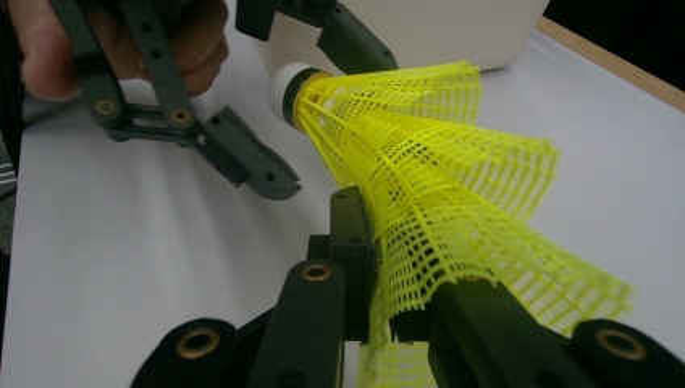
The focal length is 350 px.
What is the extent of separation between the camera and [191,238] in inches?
7.26

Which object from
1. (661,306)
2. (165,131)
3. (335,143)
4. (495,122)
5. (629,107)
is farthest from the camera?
(629,107)

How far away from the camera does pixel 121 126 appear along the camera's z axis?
0.126 m

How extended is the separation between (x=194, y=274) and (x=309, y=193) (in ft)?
0.255

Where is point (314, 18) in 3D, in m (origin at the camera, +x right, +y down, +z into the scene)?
(-0.012, -0.077, 0.154)

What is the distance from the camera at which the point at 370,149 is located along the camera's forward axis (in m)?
0.096

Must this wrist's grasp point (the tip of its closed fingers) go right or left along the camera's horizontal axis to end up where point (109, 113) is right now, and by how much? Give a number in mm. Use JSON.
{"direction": "left", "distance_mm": 88}

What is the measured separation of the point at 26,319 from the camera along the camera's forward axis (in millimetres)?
150

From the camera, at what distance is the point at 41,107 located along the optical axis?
0.235 meters

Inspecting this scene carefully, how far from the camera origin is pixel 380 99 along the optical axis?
0.107m

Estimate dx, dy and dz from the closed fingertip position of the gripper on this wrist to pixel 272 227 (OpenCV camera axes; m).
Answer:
(-0.047, 0.012, 0.082)

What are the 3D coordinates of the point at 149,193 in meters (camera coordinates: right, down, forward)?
(-0.110, 0.000, 0.200)

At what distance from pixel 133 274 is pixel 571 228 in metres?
0.247

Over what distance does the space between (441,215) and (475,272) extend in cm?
1.5

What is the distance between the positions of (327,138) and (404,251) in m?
0.050

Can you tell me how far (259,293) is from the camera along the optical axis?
0.553 ft

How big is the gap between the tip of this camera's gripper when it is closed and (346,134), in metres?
0.027

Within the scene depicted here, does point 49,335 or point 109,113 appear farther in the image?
point 49,335

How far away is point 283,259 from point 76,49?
120mm

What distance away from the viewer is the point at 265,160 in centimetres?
12.7

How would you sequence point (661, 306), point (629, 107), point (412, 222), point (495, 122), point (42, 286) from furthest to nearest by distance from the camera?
point (629, 107) > point (495, 122) > point (661, 306) > point (42, 286) > point (412, 222)

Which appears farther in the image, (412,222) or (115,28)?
(115,28)

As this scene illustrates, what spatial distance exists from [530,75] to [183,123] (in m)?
0.331

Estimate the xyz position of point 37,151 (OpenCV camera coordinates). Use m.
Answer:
(-0.184, -0.026, 0.211)

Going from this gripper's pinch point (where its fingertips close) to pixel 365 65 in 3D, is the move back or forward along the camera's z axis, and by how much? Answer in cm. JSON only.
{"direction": "forward", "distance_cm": 4.4}

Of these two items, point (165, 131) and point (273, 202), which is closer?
point (165, 131)

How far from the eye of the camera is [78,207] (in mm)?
189
